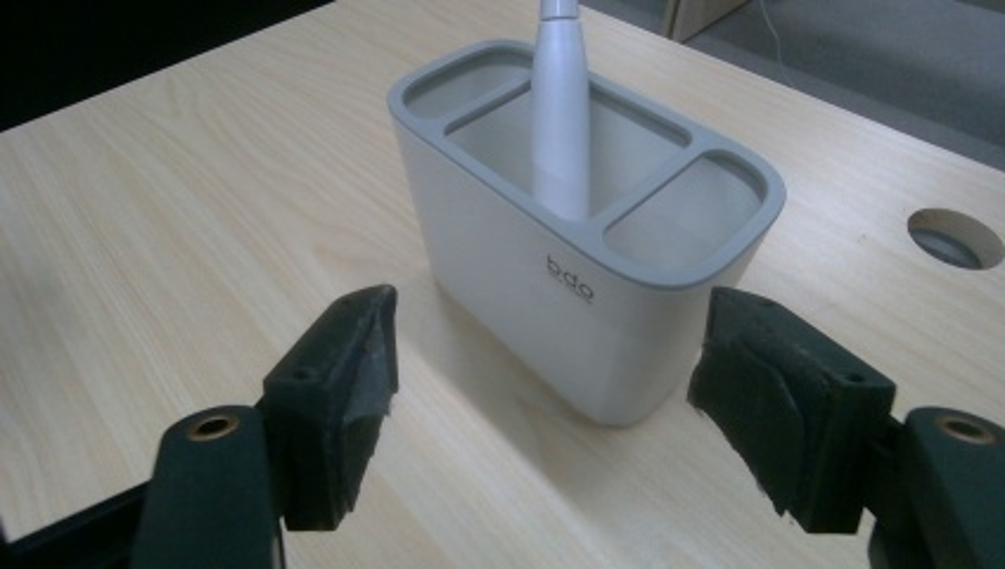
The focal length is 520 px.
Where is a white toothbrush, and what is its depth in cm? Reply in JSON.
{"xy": [560, 107], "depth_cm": 19.9}
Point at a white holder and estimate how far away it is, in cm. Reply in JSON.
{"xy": [570, 254], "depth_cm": 16.0}
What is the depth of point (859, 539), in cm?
20.7
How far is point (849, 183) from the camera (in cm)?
32.9
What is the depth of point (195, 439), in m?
0.06
